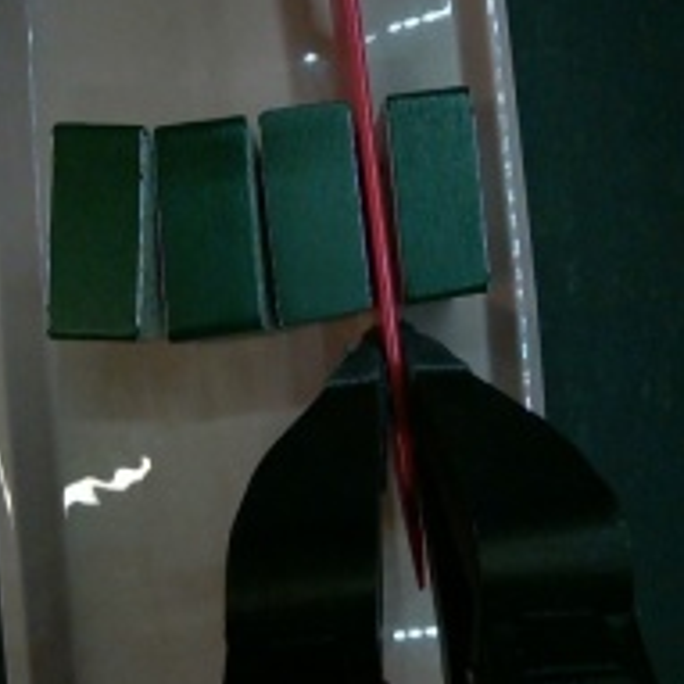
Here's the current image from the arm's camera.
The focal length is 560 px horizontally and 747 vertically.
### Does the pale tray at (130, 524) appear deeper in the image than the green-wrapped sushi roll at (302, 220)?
yes

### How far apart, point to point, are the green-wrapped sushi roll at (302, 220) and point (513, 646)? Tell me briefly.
Just about 7.8 cm.

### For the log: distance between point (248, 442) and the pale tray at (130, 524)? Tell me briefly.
Somewhere around 3.6 cm.

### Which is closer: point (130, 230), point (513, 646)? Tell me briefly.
I'd say point (513, 646).

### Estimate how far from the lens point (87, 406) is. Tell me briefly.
I'd say 15.7 cm.

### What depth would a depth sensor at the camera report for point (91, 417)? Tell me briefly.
15.7 cm, roughly.

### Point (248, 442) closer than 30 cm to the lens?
yes

